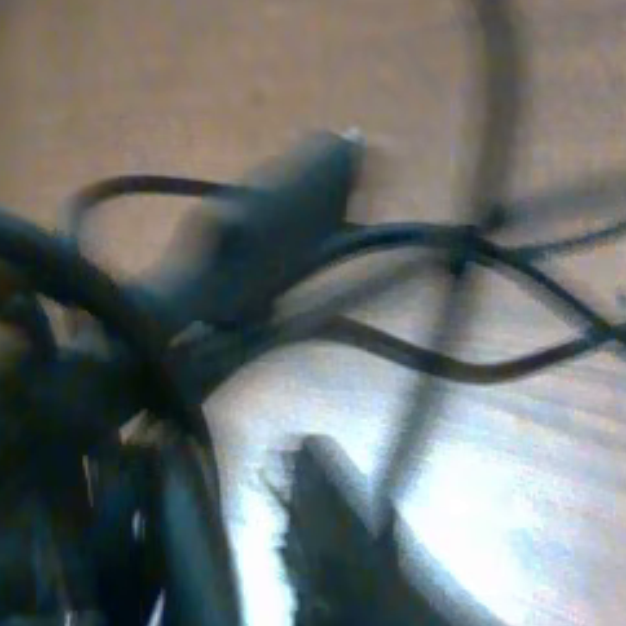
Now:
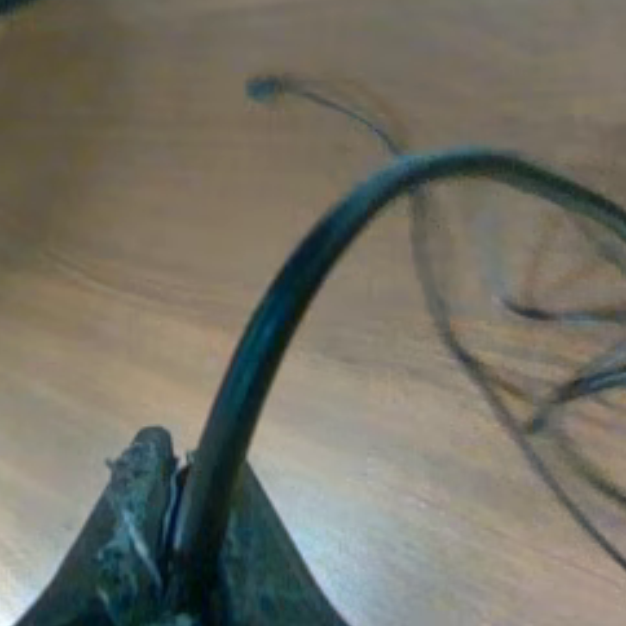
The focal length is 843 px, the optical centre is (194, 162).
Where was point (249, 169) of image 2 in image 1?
[166, 146]
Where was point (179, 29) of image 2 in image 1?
out of view
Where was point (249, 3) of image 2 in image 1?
out of view
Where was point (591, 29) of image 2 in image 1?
out of view
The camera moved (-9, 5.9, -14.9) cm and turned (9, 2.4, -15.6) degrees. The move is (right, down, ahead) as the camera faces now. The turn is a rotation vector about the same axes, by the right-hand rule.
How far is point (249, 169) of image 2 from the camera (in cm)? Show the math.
In image 1: (166, 146)
Lens distortion: small
Corrected for the turn = (166, 146) rotated by (-9, -2.4, 15.6) degrees = (118, 266)
Shift in x = 118 - 249 = -131 px
Pixels from centre = 118 - 194 = -76 px
Depth = (focal length × move right - pixels from centre × move ahead) / shift = (843 × (-9) - (-76) × (-14.9)) / (-131) = (-7587 - 1132.4) / (-131) = -8719.4 / (-131) = 66.6 cm
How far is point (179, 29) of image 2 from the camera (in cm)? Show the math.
In image 1: out of view, so can't triangulate
Estimated depth ≈ 80.1 cm
